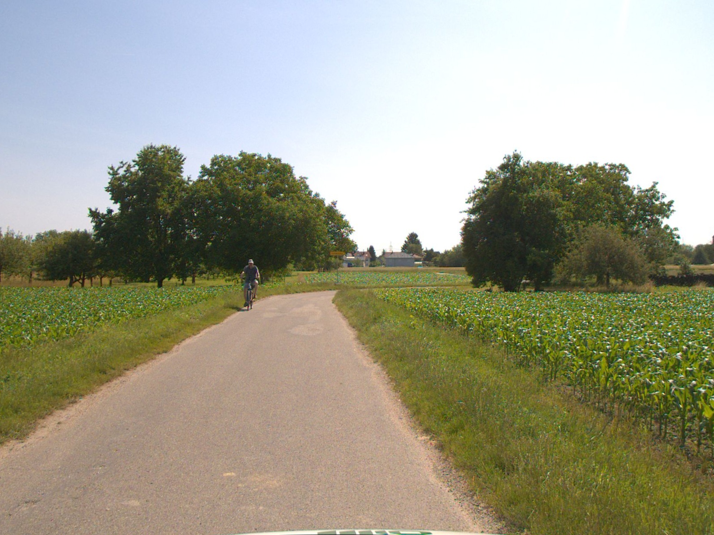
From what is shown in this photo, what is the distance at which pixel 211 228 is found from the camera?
65345 mm

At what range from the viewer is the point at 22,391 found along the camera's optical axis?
7629 millimetres

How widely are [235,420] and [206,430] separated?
460 mm

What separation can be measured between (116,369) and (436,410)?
522 cm

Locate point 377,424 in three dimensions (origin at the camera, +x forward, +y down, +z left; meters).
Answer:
(7.13, 1.48, -0.20)

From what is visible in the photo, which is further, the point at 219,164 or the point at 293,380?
the point at 219,164

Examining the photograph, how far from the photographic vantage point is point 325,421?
24.0 ft

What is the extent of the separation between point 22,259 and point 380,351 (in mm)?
63666

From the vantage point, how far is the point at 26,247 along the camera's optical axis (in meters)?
69.1

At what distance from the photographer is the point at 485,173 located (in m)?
57.9

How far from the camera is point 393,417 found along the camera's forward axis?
24.6 feet

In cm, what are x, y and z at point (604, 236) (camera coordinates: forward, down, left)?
(4810, -194, -1636)

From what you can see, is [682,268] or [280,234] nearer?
[280,234]

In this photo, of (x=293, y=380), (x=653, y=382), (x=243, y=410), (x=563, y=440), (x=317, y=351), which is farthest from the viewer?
(x=317, y=351)

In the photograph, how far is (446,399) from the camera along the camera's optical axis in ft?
24.9

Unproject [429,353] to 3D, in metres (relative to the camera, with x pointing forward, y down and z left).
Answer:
(10.84, 1.23, -1.09)

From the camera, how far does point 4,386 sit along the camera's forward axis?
27.8 ft

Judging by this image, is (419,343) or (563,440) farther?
(419,343)

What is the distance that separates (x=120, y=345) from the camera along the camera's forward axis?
1197 centimetres

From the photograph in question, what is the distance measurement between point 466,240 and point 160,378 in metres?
46.0

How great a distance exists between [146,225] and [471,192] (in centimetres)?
3051

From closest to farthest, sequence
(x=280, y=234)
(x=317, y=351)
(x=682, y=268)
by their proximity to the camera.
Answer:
1. (x=317, y=351)
2. (x=280, y=234)
3. (x=682, y=268)

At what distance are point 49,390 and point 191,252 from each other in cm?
5922
